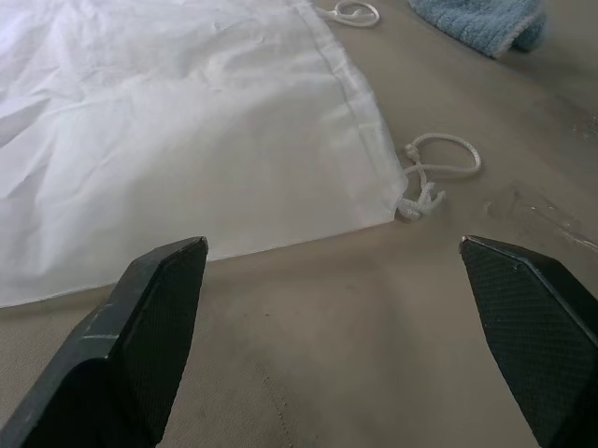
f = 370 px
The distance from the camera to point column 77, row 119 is 5.5 inches.
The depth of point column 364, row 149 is 7.0 inches.
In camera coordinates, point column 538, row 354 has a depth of 2.7 inches.
